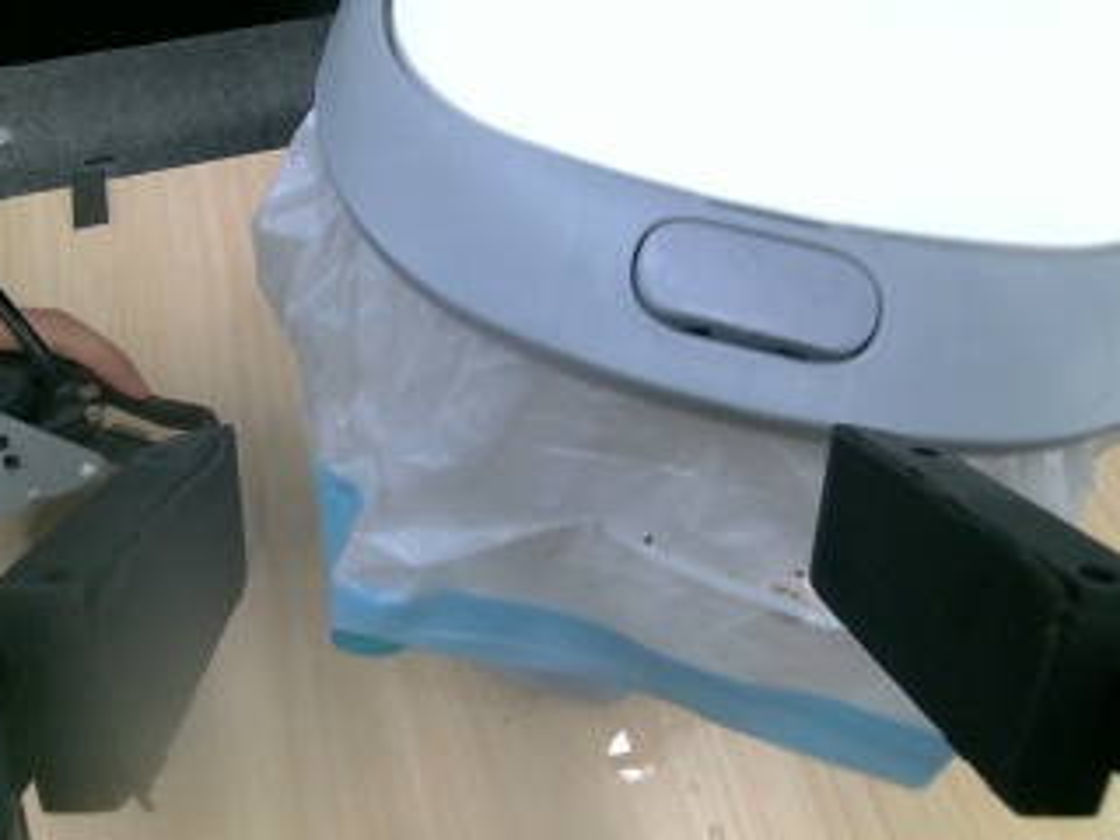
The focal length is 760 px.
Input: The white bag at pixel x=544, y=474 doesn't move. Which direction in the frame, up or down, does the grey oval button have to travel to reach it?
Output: down
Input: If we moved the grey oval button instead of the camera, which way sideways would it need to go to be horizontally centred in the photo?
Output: left
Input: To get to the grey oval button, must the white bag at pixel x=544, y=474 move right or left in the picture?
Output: right
